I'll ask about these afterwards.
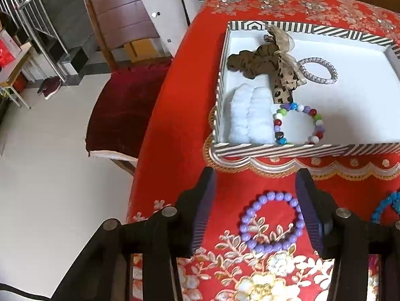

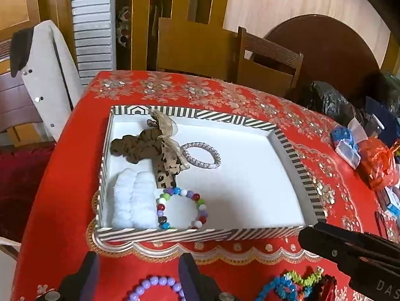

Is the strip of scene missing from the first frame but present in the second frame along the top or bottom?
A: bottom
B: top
B
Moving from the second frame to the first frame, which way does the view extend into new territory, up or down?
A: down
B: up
A
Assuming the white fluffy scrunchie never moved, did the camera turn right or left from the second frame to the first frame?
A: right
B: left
B
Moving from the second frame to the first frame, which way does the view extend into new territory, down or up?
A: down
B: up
A
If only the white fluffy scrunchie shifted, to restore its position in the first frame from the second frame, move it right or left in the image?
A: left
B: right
B
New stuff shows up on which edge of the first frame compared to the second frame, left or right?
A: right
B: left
B
